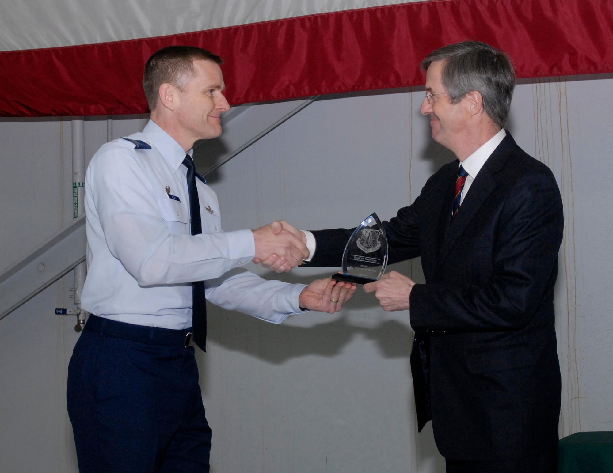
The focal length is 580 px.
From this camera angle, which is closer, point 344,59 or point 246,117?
point 344,59

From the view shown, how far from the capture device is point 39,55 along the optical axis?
3.06 meters

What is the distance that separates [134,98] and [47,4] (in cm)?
68

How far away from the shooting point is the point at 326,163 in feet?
10.9

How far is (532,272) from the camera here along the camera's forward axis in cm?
167

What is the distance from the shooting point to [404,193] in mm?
3217

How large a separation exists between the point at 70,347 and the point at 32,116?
1408mm

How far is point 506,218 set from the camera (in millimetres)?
1720

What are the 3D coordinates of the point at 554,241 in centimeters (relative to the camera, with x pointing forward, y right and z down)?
(173, 74, 1)

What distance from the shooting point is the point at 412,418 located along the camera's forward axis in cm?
317

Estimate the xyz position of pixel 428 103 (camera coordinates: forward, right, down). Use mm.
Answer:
(2049, 432, -471)

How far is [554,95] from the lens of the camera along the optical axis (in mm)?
3014

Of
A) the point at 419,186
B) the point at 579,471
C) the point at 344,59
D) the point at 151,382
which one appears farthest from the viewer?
the point at 419,186

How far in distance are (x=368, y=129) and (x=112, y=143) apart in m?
1.70

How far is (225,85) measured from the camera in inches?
112

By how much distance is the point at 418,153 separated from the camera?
10.5ft

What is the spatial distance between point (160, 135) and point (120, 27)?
47.2 inches

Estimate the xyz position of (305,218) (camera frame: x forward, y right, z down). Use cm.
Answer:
(335, -1, -10)

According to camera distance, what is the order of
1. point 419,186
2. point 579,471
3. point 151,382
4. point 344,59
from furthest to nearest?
1. point 419,186
2. point 344,59
3. point 579,471
4. point 151,382

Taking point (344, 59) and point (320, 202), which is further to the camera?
point (320, 202)

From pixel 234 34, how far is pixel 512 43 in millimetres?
1273

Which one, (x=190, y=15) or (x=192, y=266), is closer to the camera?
(x=192, y=266)

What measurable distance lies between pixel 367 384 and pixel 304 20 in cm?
195
